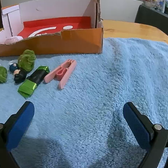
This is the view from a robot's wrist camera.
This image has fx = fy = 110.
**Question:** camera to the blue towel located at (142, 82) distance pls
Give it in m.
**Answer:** The depth is 0.159 m.

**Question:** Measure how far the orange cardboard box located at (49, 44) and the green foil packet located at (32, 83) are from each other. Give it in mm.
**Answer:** Roughly 84 mm in a straight line.

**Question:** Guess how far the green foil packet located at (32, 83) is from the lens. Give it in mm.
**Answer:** It's roughly 149 mm from the lens.

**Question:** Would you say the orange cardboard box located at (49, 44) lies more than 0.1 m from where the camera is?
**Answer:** yes

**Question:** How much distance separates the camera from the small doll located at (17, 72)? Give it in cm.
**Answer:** Roughly 15.5 cm from the viewpoint.

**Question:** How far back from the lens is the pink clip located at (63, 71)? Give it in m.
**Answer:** Somewhere near 0.164 m.

